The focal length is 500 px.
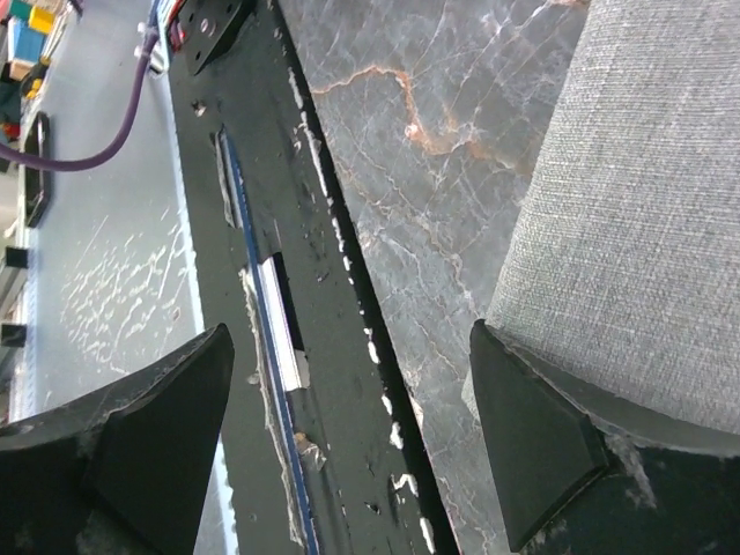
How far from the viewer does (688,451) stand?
0.177 ft

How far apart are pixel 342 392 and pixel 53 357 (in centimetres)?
41.4

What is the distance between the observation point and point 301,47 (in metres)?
0.264

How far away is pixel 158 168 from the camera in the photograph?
366 millimetres

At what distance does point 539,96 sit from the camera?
6.45 inches

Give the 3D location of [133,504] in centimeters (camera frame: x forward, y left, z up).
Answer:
(8.1, 3.9, -3.8)

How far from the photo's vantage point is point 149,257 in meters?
0.354

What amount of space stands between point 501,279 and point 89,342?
386 mm

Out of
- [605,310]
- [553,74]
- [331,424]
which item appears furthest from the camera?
[331,424]

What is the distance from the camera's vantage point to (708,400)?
0.122 m

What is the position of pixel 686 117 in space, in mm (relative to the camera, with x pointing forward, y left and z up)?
(130, -81, 41)

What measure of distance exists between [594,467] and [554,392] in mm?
21

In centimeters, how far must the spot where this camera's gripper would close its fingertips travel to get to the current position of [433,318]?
4.3

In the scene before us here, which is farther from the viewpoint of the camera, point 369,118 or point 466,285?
point 369,118

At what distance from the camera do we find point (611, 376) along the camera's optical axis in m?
0.137

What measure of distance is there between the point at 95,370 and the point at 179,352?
0.343 m

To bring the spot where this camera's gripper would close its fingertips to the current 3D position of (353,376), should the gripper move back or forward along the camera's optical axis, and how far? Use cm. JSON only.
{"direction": "forward", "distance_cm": 5.5}

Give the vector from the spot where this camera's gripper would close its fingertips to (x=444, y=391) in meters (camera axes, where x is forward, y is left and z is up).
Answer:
(0.024, -0.032, -0.022)

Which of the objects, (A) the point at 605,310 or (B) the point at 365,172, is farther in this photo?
(B) the point at 365,172

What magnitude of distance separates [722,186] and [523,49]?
80mm

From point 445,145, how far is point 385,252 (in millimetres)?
47

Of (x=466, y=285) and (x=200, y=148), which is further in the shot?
(x=200, y=148)

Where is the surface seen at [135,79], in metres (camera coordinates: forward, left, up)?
(0.401, 0.191, 0.162)

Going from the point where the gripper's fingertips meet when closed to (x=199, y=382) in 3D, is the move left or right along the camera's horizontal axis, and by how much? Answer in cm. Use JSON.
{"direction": "left", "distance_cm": 3.4}

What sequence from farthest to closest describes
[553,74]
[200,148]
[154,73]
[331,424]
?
[154,73], [200,148], [331,424], [553,74]

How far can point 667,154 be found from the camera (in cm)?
13.2

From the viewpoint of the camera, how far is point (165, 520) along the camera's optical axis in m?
0.095
